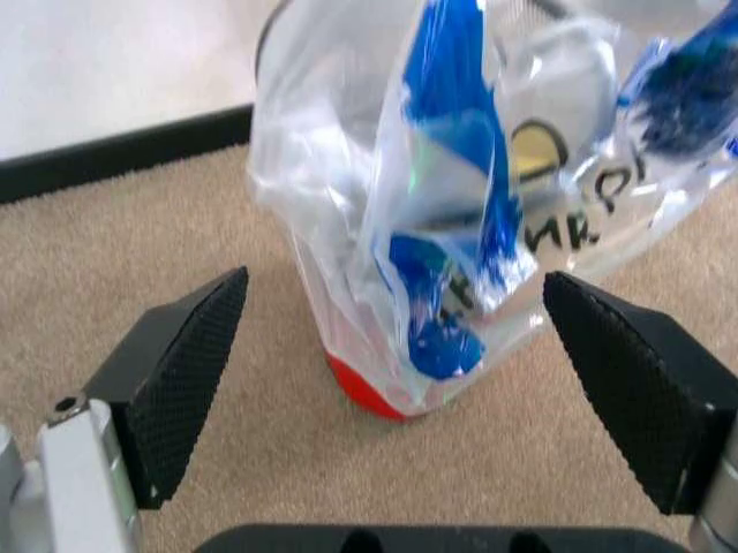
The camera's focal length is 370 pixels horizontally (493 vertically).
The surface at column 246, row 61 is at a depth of 53.9cm.
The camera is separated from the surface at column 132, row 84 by 50.2cm.
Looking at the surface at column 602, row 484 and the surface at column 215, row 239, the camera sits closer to the surface at column 602, row 484.
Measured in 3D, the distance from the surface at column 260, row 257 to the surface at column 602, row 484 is 44.1cm.
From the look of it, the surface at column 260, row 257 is 50.7cm from the camera.
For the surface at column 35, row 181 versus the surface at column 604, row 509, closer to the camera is the surface at column 604, row 509.
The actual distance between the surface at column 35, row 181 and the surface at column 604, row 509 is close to 77.0cm.
